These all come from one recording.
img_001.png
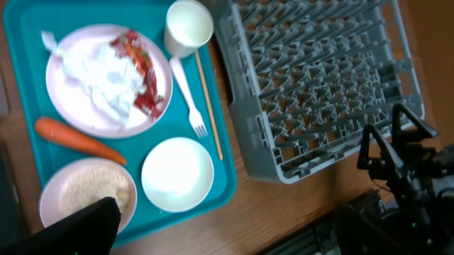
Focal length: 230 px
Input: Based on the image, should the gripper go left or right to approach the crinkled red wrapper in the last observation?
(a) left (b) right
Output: a
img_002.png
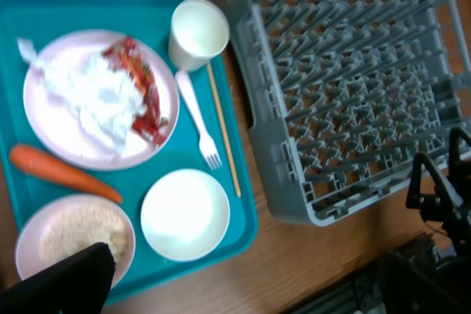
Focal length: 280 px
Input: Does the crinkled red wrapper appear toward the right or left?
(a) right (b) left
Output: b
